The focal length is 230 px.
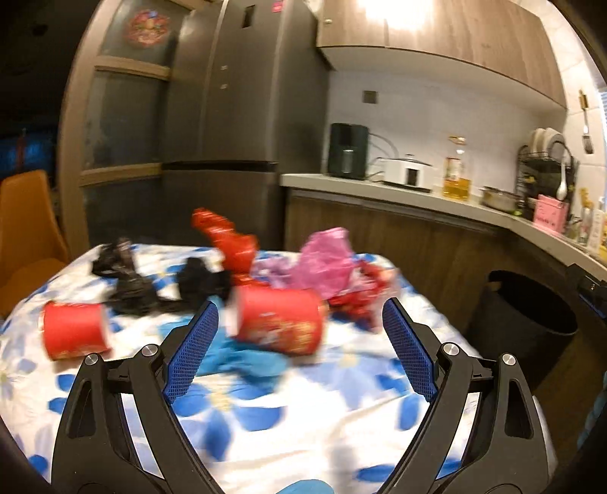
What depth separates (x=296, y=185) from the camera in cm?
94.1

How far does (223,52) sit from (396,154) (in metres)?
1.10

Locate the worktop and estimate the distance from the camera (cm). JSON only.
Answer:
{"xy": [304, 426], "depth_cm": 15.1}

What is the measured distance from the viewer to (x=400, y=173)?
98.6cm

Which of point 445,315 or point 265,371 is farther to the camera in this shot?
point 445,315

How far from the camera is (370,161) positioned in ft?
4.08

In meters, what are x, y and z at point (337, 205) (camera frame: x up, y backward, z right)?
(0.148, -0.914, 0.144)

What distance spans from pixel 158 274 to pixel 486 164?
5.400 feet

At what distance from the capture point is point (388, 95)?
1.15 meters

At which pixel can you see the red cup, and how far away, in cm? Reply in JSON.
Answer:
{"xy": [277, 321], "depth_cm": 19.7}

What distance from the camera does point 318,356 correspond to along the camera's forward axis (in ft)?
0.75

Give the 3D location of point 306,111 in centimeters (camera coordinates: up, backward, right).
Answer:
(65.4, -103.1, 2.6)

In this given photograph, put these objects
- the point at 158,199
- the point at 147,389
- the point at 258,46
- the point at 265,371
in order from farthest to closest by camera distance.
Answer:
the point at 158,199, the point at 258,46, the point at 265,371, the point at 147,389

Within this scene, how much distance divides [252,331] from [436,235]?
83.1cm

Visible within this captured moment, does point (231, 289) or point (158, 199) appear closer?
point (231, 289)

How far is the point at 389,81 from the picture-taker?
1.12 meters

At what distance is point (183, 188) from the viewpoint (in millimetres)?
1036

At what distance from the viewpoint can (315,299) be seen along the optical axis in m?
0.23

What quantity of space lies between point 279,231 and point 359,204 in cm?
36.7
